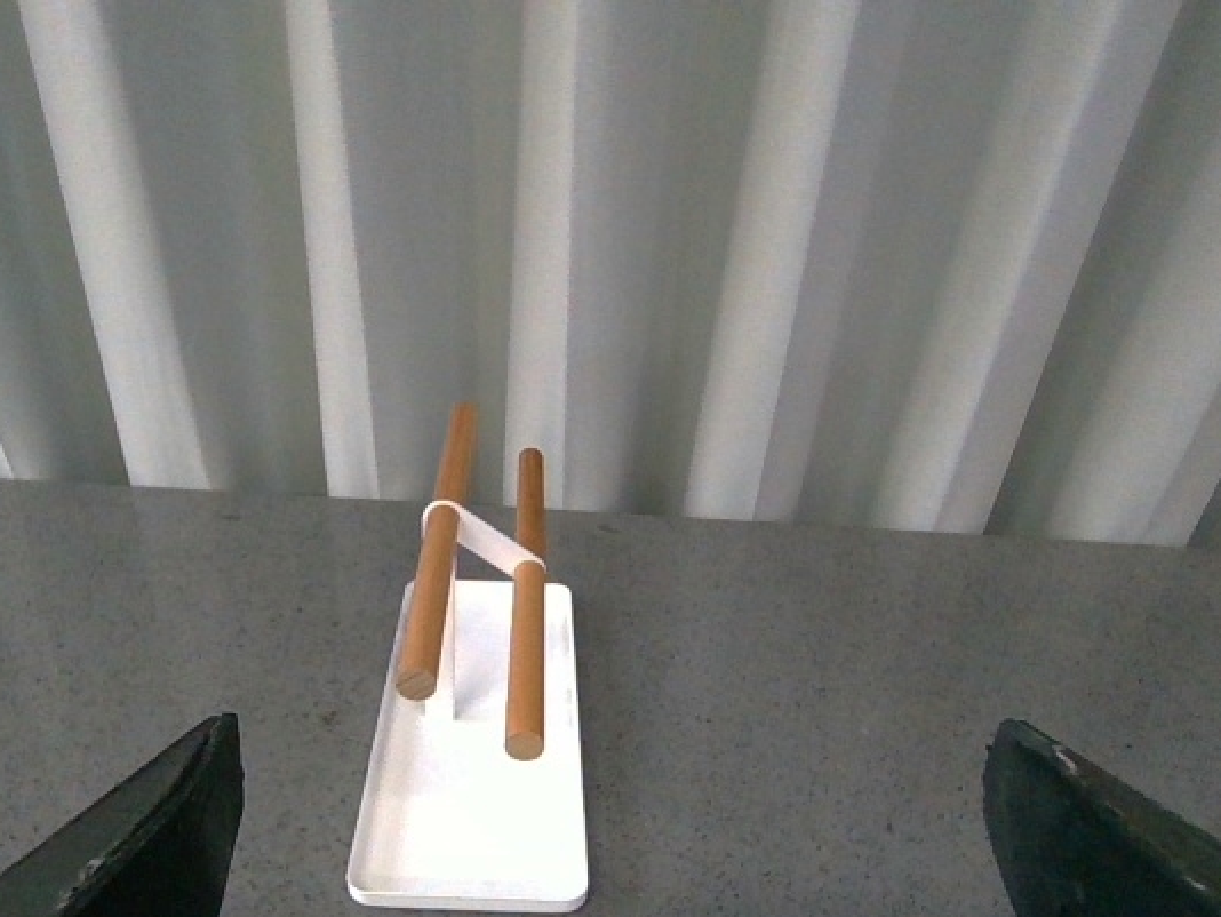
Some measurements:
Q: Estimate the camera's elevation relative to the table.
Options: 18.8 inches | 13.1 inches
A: 13.1 inches
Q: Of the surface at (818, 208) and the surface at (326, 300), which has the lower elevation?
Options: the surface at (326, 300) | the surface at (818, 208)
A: the surface at (326, 300)
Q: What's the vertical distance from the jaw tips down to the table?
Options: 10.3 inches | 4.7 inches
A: 10.3 inches
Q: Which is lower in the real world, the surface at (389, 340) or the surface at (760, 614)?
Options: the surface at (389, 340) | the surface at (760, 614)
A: the surface at (760, 614)
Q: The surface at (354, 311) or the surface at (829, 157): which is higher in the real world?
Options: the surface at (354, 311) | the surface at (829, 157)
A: the surface at (829, 157)
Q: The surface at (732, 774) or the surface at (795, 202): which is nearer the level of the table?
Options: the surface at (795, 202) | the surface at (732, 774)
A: the surface at (732, 774)
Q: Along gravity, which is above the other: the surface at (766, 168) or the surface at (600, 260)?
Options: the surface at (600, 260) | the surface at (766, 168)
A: the surface at (766, 168)
